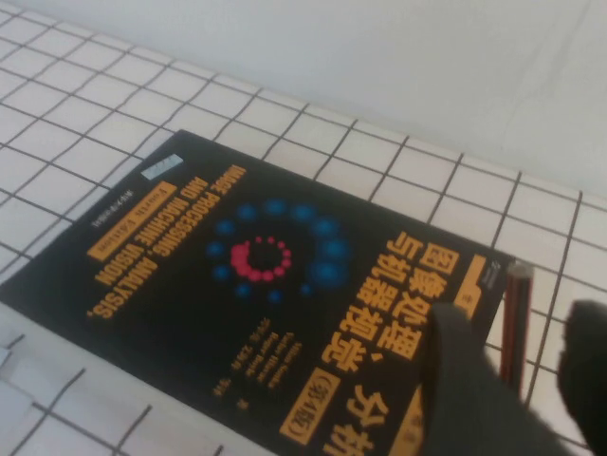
> Which is the more faraway one, the surface at x=225, y=337 or the surface at x=315, y=204? Use a full sentence.
Out of the surface at x=225, y=337 and the surface at x=315, y=204, the one further from the camera is the surface at x=315, y=204.
> How far is it from the surface at x=190, y=147 over to the surface at x=200, y=285, in centimeters? Use a full sentence.
In the real scene, the surface at x=190, y=147 and the surface at x=200, y=285 are separated by 13.0 centimeters, point to point.
> What's the camera's distance to the surface at x=200, y=285, in centimeters? Use a full sentence.
The surface at x=200, y=285 has a depth from the camera of 34.3 centimeters.
> If I'm looking through this camera, how far away is the surface at x=152, y=105, in centimeters? Use a full sentence.
The range from the camera to the surface at x=152, y=105 is 51.6 centimeters.
> I want to know how far the surface at x=603, y=180 is from the camera. (Unit: centimeters) Use a full sentence.
Measured from the camera, the surface at x=603, y=180 is 44.0 centimeters away.
> Compare the depth of the surface at x=168, y=408 and the surface at x=190, y=147. Which is farther? Use a full sentence.
Looking at the surface at x=168, y=408 and the surface at x=190, y=147, the one further back is the surface at x=190, y=147.
> Judging from the image, how far is the surface at x=603, y=180 from the surface at x=225, y=337, in centimeters? Use a full sentence.
In the real scene, the surface at x=603, y=180 and the surface at x=225, y=337 are separated by 31.5 centimeters, point to point.
